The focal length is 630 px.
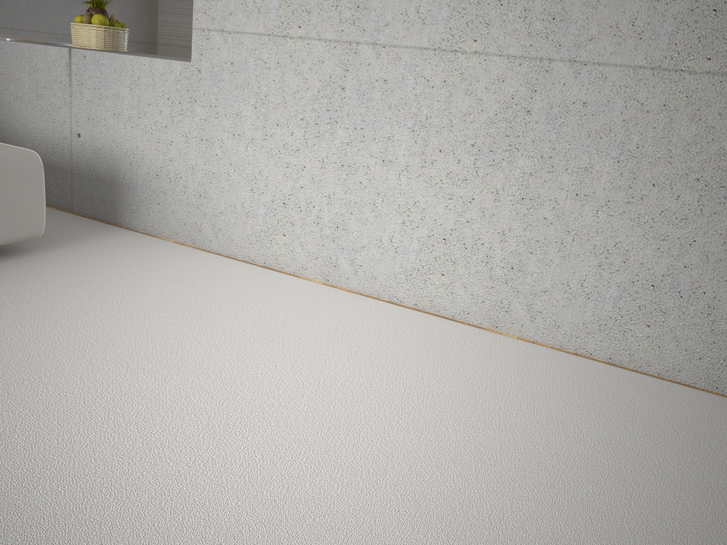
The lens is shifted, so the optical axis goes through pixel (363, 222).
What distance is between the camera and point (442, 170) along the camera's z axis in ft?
9.16

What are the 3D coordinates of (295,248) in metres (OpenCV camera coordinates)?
(-0.35, 0.13, 3.23)

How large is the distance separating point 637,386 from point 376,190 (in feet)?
4.51

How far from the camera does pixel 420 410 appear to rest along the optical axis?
2082 millimetres

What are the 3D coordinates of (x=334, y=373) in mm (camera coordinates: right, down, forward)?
(-107, 548, 2270)

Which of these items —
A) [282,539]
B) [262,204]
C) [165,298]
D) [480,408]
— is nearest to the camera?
[282,539]

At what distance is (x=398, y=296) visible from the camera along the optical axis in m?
3.00

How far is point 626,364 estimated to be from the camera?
257cm

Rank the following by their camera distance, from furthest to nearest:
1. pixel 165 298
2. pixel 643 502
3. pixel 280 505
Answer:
pixel 165 298, pixel 643 502, pixel 280 505

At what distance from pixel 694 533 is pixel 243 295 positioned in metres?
1.97

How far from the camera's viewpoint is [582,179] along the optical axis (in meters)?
2.53

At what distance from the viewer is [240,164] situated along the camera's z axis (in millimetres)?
3304

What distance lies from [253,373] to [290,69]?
1.54 meters

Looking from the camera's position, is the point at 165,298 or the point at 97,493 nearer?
the point at 97,493

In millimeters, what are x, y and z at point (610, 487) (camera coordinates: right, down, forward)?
(699, 753, 1779)

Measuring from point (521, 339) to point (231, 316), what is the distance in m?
1.26

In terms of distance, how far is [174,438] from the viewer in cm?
180

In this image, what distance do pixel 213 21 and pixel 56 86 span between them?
129cm

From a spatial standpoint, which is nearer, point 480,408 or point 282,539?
point 282,539

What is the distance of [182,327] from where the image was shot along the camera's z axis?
99.0 inches

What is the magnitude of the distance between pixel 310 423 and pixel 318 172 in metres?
1.44

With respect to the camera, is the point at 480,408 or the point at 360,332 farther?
the point at 360,332

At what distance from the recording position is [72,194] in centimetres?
395
